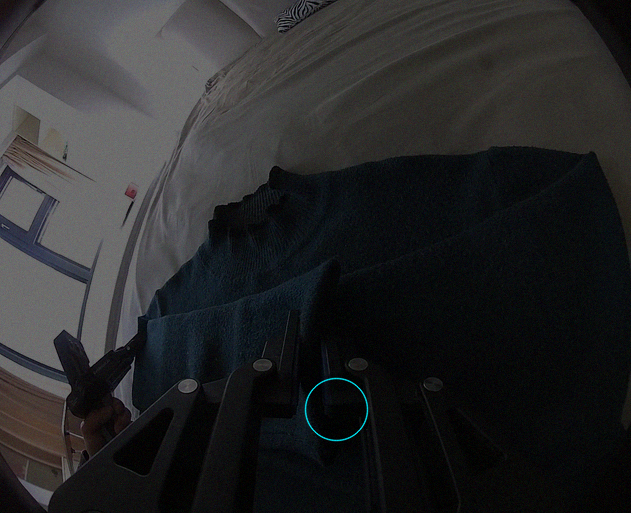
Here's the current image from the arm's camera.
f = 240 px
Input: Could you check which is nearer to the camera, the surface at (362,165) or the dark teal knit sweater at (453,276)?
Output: The dark teal knit sweater at (453,276)
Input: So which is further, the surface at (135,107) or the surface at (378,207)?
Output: The surface at (135,107)
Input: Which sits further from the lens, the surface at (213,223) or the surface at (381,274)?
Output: The surface at (213,223)
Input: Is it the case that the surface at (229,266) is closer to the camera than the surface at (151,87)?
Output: Yep
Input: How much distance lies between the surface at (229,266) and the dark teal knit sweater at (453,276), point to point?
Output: About 19cm
